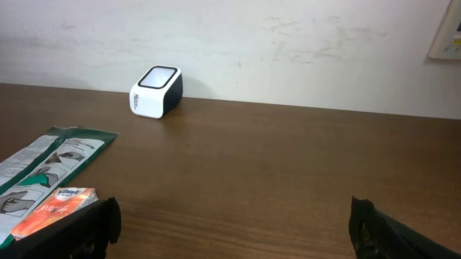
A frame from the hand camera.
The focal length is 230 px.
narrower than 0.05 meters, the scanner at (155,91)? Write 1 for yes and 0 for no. 0
